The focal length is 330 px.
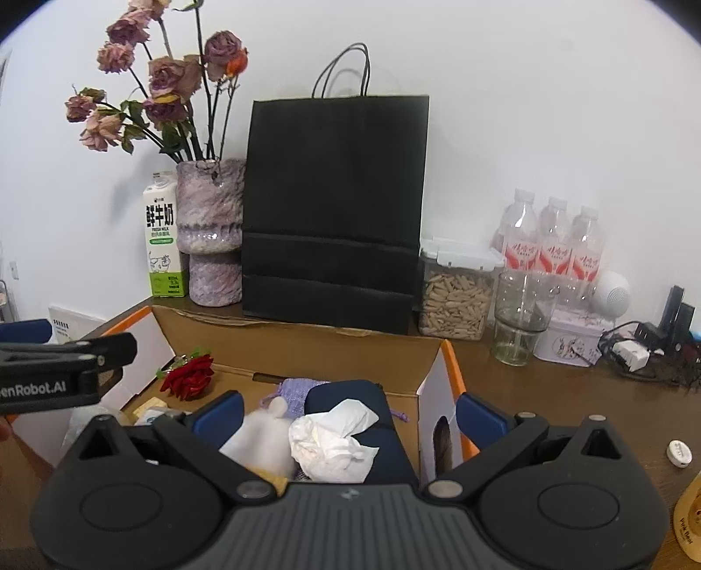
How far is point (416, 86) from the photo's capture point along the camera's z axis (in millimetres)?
415

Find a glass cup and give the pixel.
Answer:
(521,315)

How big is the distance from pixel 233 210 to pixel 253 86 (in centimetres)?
24.6

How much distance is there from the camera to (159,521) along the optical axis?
4.0 cm

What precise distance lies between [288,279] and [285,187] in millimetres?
131

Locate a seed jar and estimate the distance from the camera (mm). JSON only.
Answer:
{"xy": [455, 289], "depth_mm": 426}

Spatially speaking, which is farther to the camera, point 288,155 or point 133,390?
point 288,155

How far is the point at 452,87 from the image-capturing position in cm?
40.3

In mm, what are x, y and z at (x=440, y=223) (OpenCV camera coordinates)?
(144, -151, 501)

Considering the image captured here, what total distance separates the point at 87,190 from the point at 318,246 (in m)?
0.73

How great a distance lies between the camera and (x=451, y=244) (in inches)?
18.44

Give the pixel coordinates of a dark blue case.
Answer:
(350, 394)

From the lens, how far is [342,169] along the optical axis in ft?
1.29

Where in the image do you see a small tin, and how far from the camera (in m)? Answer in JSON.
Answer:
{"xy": [573, 342], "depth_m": 0.387}

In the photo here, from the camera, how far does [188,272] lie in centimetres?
55.7

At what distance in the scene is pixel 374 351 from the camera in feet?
1.03

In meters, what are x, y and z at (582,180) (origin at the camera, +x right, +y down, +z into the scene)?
(0.387, -0.228, 0.411)

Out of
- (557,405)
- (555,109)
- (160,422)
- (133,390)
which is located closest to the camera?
(160,422)

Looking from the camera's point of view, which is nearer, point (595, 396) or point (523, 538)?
point (523, 538)

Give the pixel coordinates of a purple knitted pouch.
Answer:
[298, 390]

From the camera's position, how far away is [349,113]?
1.194 feet

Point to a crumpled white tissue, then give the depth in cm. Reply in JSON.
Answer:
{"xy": [333, 442], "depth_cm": 19.2}

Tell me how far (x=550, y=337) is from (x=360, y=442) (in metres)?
0.33
